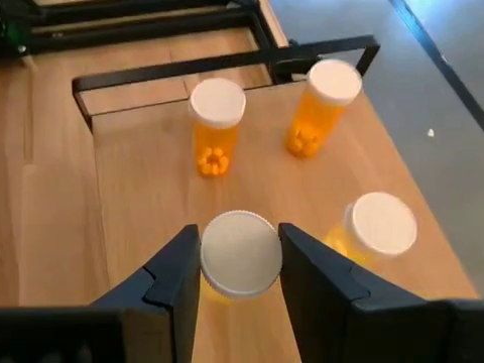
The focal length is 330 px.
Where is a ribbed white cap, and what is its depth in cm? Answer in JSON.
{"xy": [335, 81], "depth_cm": 16.2}
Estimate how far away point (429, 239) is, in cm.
19.0
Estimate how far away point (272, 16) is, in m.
0.473
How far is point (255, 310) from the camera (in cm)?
17.0
